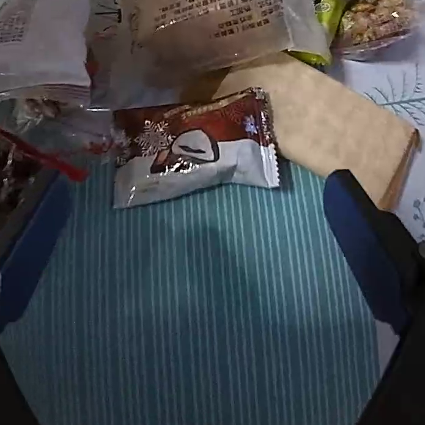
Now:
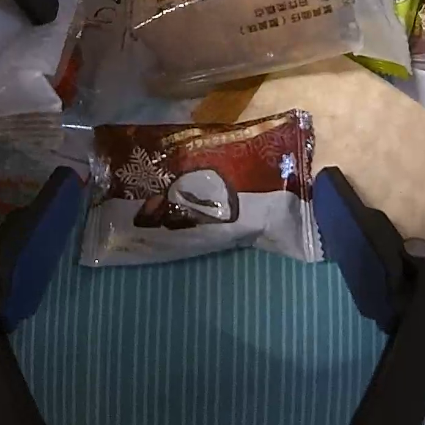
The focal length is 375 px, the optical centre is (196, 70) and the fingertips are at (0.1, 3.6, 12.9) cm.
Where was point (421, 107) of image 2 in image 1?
[341, 86]
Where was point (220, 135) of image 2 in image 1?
[202, 107]
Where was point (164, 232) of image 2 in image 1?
[171, 174]
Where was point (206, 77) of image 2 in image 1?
[190, 70]
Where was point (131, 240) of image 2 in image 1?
[149, 183]
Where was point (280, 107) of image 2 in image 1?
[241, 87]
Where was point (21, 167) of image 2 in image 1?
[62, 142]
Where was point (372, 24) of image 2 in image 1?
[298, 30]
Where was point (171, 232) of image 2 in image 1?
[175, 173]
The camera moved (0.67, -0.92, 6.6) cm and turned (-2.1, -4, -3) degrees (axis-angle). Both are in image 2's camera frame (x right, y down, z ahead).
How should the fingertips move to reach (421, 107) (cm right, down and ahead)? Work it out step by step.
Match in image 1: (341, 86)
Lens distortion: too large to triangulate
Depth ≈ 12.9 cm
Right of the camera ≈ 8.9 cm
Down from the camera ≈ 1.5 cm
Offset = (right, down, depth) - fingertips = (8.9, 1.5, 12.9) - (0.1, 3.6, 12.9) = (8.8, -2.1, 0.0) cm
Would closing now pinch that exact spot? no
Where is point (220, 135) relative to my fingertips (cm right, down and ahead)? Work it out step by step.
Match in image 1: (202, 107)
Lens distortion: small
With the camera's turn undone = (202, 107) rotated by (2.1, 4, 3) degrees = (227, 94)
Disparity in y = 94 - 135 = -41 px
Pixels from centre = 94 - 70 = 24 px
Depth = (focal length * move down - pixels from centre * move ahead) / disparity = (375 * (-0.92) - 24 * 6.6) / (-41) = (-345 - 158.4) / (-41) = -503.4 / (-41) = 12.3 cm
Right of the camera = (x - centre x) * depth / focal length = (220 - 196) * 12.3 / 375 = 0.8 cm
Down from the camera = (y - centre y) * depth / focal length = (135 - 70) * 12.3 / 375 = 2.1 cm
Offset = (right, down, depth) - fingertips = (0.8, 2.1, 12.3) - (0.1, 3.6, 12.9) = (0.7, -1.5, -0.6) cm
Would closing now pinch that exact spot? maybe
